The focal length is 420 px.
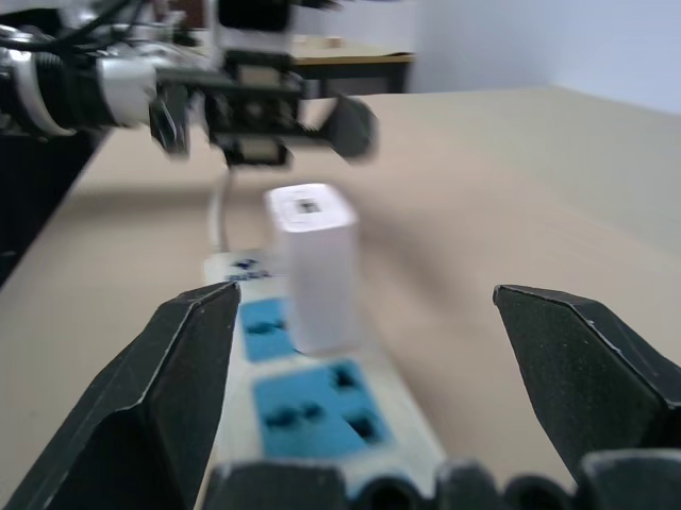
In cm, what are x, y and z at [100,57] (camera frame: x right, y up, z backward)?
(-16.0, 13.4, -28.4)

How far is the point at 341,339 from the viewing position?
0.16 meters

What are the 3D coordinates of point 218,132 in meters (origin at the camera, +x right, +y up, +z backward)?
(-0.062, 0.065, -0.224)

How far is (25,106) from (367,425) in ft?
1.03

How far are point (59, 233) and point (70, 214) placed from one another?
1.30 inches

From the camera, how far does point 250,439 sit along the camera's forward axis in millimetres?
130

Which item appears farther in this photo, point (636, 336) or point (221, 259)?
point (221, 259)

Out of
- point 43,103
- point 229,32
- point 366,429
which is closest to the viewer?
point 366,429

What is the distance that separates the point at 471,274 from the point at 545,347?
17.8 centimetres

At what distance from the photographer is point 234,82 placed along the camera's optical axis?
0.22m

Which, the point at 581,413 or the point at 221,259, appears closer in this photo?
the point at 581,413

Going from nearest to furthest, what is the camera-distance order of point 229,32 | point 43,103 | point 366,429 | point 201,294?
1. point 201,294
2. point 366,429
3. point 229,32
4. point 43,103

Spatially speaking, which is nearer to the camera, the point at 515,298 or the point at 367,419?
the point at 515,298

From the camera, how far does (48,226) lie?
0.31 m

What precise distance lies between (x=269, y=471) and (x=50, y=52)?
332mm

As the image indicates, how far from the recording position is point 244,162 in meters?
0.24

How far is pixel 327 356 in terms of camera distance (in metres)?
0.16

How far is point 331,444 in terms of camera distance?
0.13 metres

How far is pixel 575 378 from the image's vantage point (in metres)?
0.07

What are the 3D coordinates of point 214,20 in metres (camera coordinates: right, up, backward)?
(-0.064, 0.123, -0.220)

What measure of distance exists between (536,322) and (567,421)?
0.02 metres

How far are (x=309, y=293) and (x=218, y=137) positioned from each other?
0.12 metres

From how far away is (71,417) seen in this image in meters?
0.06
